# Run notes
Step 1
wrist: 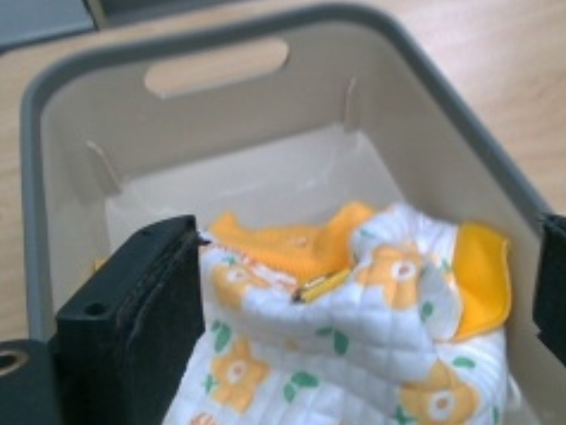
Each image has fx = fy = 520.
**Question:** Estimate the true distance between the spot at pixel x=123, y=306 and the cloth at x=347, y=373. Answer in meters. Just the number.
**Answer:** 0.126

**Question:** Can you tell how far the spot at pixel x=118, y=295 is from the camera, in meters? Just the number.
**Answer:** 0.072

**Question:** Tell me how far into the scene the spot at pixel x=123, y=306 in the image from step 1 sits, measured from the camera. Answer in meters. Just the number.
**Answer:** 0.070

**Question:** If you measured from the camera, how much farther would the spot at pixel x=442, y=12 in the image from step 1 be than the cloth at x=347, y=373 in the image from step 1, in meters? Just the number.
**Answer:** 0.255

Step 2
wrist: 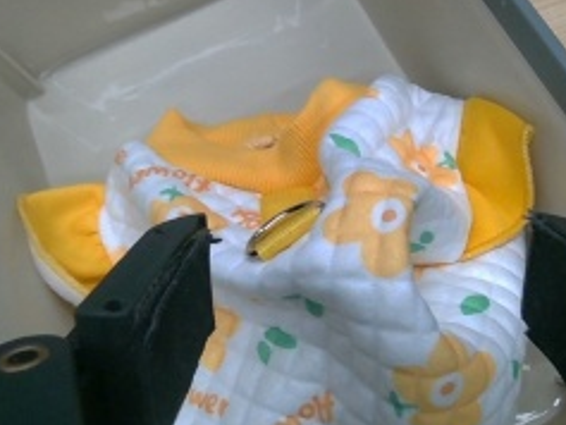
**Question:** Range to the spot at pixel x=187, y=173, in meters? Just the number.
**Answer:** 0.188

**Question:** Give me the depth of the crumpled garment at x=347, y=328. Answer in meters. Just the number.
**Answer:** 0.129

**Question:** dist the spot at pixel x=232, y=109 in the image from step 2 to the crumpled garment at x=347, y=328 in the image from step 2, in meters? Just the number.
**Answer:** 0.147

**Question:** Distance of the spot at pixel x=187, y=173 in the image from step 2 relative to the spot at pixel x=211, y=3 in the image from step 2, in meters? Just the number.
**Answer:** 0.121

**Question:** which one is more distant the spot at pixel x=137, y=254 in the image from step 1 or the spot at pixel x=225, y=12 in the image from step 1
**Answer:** spot at pixel x=225, y=12 in the image from step 1

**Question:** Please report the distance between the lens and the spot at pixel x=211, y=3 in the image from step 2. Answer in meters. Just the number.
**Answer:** 0.266

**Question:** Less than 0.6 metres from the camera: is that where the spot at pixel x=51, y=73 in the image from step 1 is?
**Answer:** Yes.

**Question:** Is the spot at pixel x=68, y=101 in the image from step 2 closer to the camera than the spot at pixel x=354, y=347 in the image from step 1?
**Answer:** No.

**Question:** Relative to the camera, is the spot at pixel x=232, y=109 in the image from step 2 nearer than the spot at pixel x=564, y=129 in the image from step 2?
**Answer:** No.

